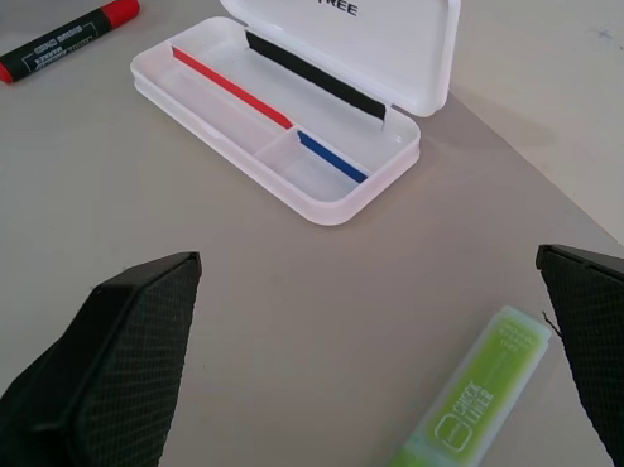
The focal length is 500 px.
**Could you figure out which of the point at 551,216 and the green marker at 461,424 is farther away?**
That's the point at 551,216.

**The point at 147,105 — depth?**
I'd estimate 33.0 cm.

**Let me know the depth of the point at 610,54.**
I'd estimate 32.7 cm.

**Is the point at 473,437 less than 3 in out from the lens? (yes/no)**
no

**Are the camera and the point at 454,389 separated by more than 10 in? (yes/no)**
no

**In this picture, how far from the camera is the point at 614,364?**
The camera is 7.5 cm from the point at 614,364.

